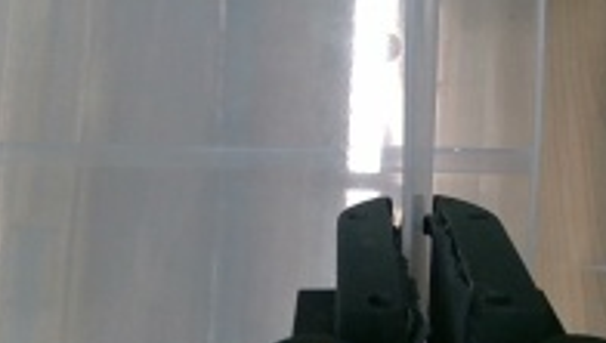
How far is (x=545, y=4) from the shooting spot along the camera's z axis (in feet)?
0.864

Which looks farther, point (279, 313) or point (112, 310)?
point (112, 310)

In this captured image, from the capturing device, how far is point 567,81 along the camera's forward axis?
0.259 m

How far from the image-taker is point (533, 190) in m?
0.258

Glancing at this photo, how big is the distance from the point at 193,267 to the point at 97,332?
0.141 feet

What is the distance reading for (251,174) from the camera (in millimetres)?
206

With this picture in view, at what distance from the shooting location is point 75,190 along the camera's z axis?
0.230m

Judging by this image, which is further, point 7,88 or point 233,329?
point 7,88

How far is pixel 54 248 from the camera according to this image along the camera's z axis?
233mm

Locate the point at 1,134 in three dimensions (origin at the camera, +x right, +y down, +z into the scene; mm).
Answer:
(-106, -13, 244)

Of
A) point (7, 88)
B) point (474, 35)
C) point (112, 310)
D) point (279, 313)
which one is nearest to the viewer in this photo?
point (279, 313)

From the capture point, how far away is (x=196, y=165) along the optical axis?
0.700 feet

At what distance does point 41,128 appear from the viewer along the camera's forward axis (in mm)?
238

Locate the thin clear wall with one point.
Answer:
(406, 78)

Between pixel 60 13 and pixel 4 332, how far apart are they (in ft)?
0.370

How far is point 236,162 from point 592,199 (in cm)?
13.8

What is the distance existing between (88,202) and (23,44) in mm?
62

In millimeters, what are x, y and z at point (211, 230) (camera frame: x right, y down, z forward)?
(-28, 18, 210)
